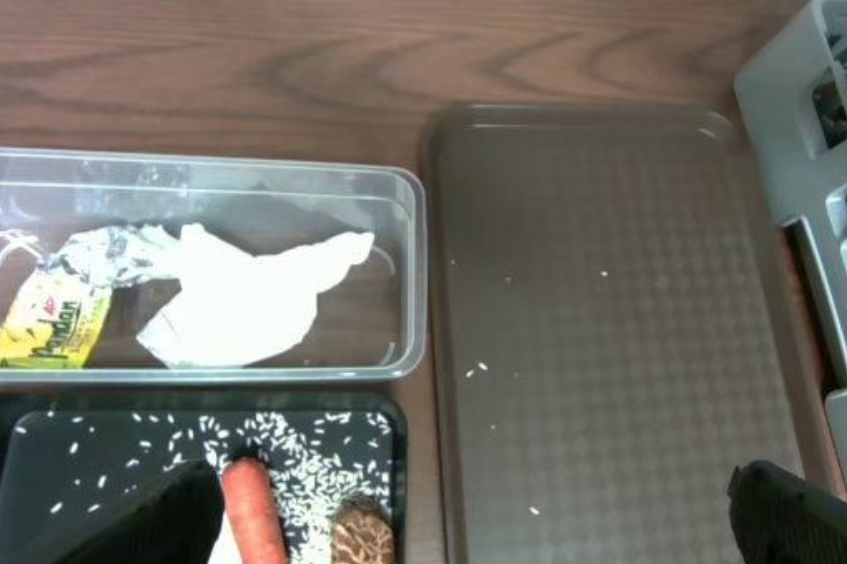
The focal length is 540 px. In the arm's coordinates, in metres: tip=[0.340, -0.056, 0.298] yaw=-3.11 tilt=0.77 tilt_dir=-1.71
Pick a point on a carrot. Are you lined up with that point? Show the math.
Carrot: pixel (245, 481)
Spot straight below the gripper: (409, 474)
Offset right in the picture ≈ -0.103 m
Offset up in the picture ≈ -0.005 m
Picture right, in the arm's axes = (cos(yaw), sin(yaw)) = (cos(-3.11), sin(-3.11)) = (-1.000, -0.032)
Picture up, in the arm's axes = (-sin(yaw), cos(yaw)) = (0.032, -1.000)
Move = offset right × picture right + offset up × picture up = -0.103 × (-1.000, -0.032) + (-0.005) × (0.032, -1.000) = (0.103, 0.008) m
New position = tip + move = (0.340, -0.056) + (0.103, 0.008) = (0.443, -0.048) m
Length of the move = √(0.103² + 0.008²) = 0.103 m
Lined up (within 0.02 m)? 0.103 ≥ 0.02, so no
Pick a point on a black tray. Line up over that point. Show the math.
Black tray: pixel (30, 441)
Spot straight below the gripper: (409, 474)
Offset right in the picture ≈ -0.249 m
Offset up in the picture ≈ 0.018 m
Picture right, in the arm's axes = (cos(yaw), sin(yaw)) = (cos(-3.11), sin(-3.11)) = (-1.000, -0.032)
Picture up, in the arm's axes = (-sin(yaw), cos(yaw)) = (0.032, -1.000)
Move = offset right × picture right + offset up × picture up = -0.249 × (-1.000, -0.032) + 0.018 × (0.032, -1.000) = (0.250, -0.010) m
New position = tip + move = (0.340, -0.056) + (0.250, -0.010) = (0.590, -0.066) m
Length of the move = √(0.250² + (-0.010)²) = 0.250 m
Already lined up (within 0.02 m)? 0.250 ≥ 0.02, so no
